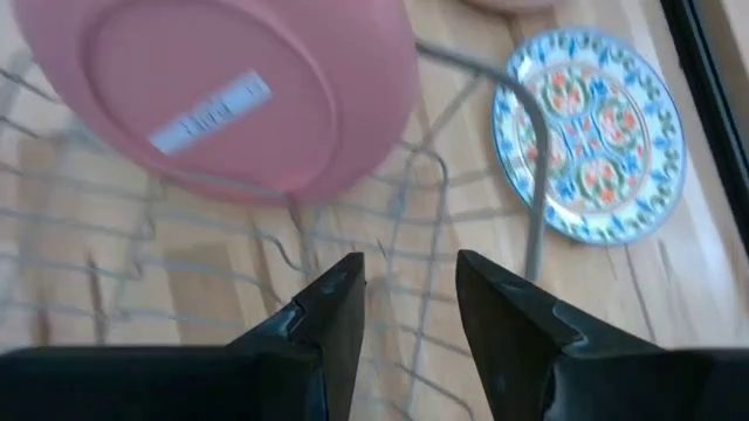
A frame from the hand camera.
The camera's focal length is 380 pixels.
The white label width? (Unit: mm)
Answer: About 14 millimeters
